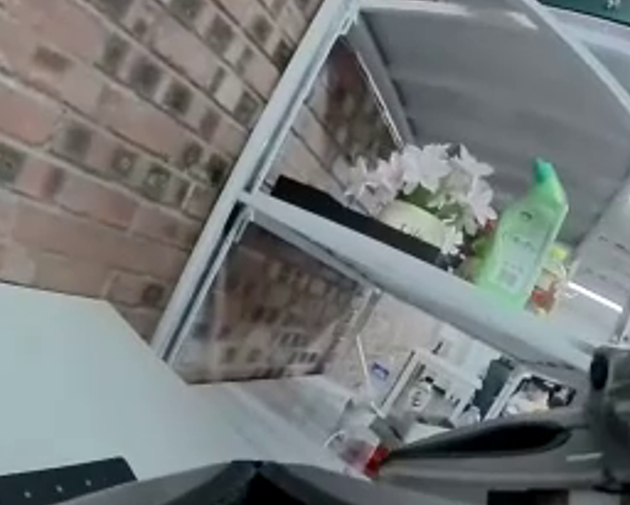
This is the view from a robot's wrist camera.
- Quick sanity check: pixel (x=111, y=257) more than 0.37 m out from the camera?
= Yes
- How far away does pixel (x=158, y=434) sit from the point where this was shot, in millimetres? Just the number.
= 296
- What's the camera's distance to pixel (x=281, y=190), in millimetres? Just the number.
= 631
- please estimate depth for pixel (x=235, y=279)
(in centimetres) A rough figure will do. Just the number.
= 76
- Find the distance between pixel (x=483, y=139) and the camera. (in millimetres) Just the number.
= 907
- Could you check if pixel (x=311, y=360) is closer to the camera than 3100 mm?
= Yes
